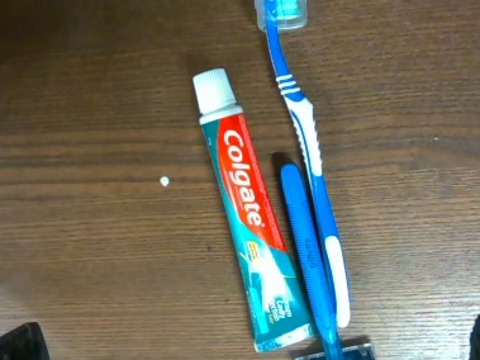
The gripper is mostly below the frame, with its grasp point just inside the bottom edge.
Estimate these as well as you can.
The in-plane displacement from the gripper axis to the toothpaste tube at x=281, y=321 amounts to 19 millimeters right and 75 millimeters down.
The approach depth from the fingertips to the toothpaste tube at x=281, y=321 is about 93 millimeters.
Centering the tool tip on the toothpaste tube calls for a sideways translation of 19 millimeters right.
